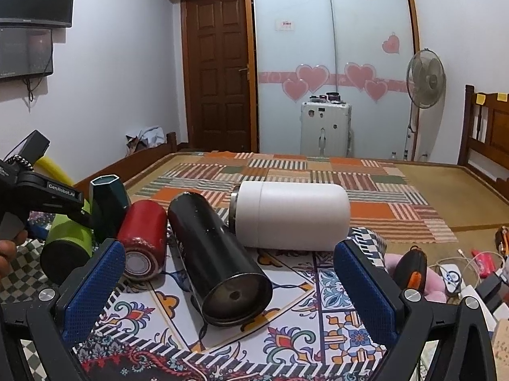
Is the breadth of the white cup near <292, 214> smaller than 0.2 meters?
Yep

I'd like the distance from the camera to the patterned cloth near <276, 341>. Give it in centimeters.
17.1

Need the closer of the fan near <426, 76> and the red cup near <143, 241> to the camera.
red cup

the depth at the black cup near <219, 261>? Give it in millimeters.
191

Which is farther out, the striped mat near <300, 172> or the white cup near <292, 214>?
striped mat

